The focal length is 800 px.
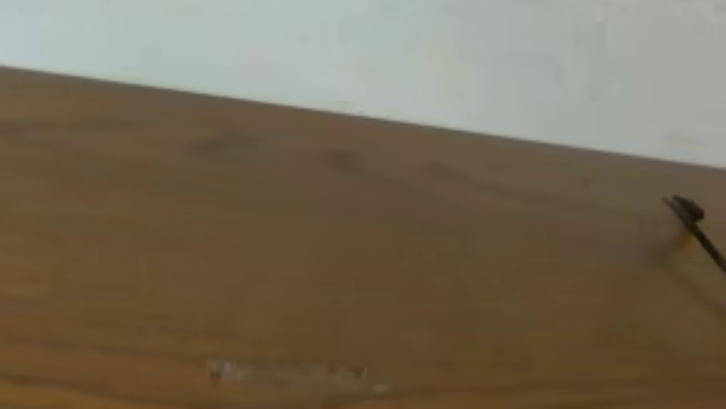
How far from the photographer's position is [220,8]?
1.887ft

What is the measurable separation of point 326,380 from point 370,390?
0.020 m

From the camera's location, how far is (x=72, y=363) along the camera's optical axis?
0.330m

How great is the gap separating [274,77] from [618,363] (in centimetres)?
32.0

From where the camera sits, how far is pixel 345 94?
62.4cm

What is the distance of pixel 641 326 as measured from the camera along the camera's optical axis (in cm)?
46.3

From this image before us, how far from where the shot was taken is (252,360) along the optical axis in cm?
36.1

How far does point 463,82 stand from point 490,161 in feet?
0.218

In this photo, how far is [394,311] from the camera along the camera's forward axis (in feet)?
1.378

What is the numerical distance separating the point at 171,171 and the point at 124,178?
0.104 ft

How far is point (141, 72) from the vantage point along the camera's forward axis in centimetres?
58.9

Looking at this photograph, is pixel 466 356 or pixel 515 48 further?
pixel 515 48

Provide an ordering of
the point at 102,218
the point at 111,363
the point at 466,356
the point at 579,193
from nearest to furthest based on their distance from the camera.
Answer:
the point at 111,363
the point at 466,356
the point at 102,218
the point at 579,193

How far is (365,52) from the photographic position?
1.999 feet

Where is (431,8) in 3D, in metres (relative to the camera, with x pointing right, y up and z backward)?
(0.047, 0.142, -0.601)

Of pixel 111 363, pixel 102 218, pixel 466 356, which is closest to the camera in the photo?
pixel 111 363

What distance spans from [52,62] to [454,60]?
30.2 cm

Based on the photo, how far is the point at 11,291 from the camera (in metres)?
0.359

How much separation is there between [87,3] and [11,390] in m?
0.338

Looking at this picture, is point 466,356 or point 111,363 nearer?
point 111,363

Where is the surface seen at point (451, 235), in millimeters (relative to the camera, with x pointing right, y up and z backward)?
(52, -19, -504)

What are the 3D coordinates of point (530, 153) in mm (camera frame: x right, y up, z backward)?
(125, 38, -644)
